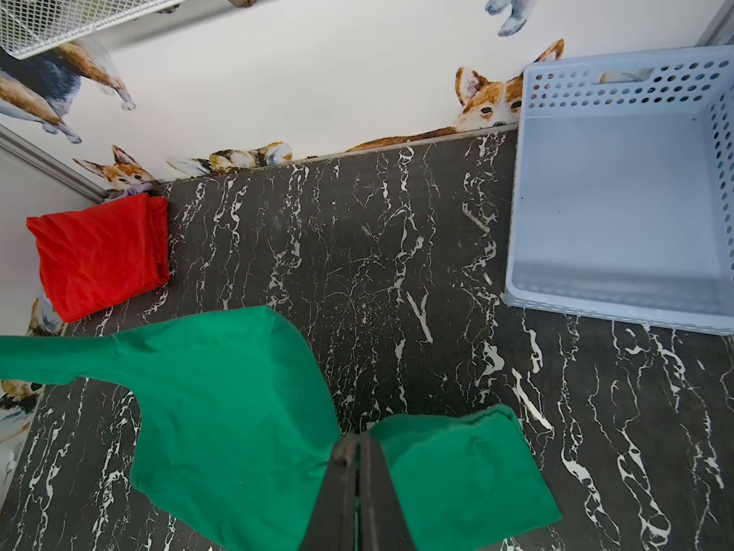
the pale blue perforated basket located at (646, 313) range from camera	32.1 centimeters
further back: the red t-shirt located at (99, 253) or the point at (714, 211)	the red t-shirt located at (99, 253)
the point at (170, 103) behind the point at (524, 428) (depth)	16.2 centimeters
farther-by the point at (316, 289) vs the point at (532, 369)	11.8 centimeters
depth reading for the point at (631, 268)	41.1 centimeters
depth at the point at (425, 280)	47.9 centimeters
dist the point at (524, 428) to the pale blue perforated basket located at (646, 313)	17.8 centimeters
